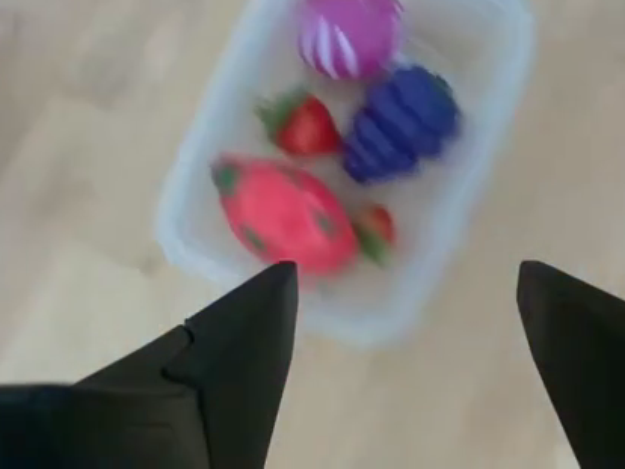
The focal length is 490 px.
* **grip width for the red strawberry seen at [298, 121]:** 3 centimeters
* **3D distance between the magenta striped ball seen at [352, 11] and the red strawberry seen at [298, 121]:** 6 centimeters
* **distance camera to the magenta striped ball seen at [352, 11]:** 22 centimeters
